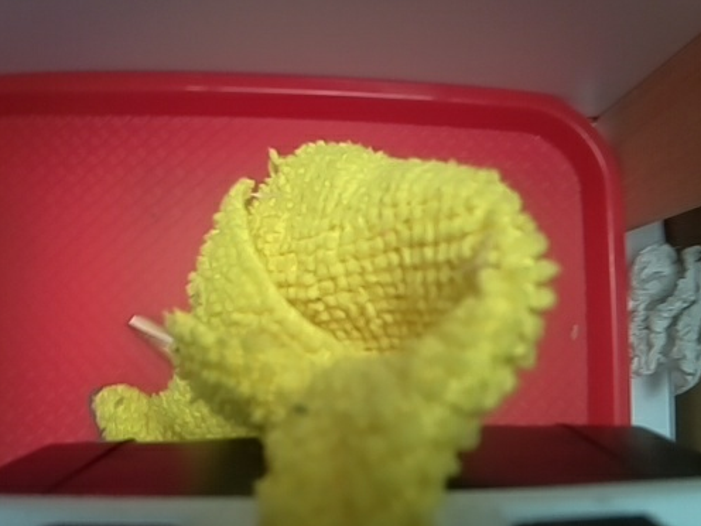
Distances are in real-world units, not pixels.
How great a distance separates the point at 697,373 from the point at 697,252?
0.229 ft

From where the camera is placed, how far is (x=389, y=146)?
271 mm

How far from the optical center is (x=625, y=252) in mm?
267

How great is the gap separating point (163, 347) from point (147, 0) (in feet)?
0.53

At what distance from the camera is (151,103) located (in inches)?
9.89

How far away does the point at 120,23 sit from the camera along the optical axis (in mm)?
214

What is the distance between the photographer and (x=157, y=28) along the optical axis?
0.22 meters

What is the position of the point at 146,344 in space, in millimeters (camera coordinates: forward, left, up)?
(235, 107, -42)

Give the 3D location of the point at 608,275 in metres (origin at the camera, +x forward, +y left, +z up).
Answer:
(0.263, -0.145, -0.006)

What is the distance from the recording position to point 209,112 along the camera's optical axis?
25.8 centimetres

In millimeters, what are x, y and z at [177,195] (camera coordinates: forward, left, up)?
(249, 93, 37)

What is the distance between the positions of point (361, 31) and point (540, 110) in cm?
11.7

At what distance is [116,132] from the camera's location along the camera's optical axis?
0.822ft

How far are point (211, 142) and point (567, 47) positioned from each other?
0.628 ft

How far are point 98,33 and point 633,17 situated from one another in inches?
9.94

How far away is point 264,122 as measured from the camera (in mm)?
264

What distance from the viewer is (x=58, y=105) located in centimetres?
24.4

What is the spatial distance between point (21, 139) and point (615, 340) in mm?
345
